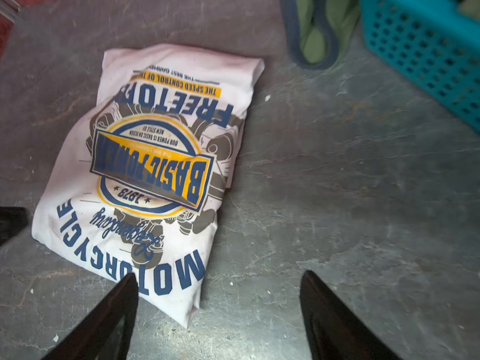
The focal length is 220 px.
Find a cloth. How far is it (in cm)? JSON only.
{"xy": [131, 201], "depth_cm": 26.4}
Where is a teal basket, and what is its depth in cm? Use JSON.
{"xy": [463, 59], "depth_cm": 14.3}
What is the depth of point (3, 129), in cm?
45.4
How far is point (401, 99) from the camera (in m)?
0.214
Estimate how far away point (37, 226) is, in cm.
31.3
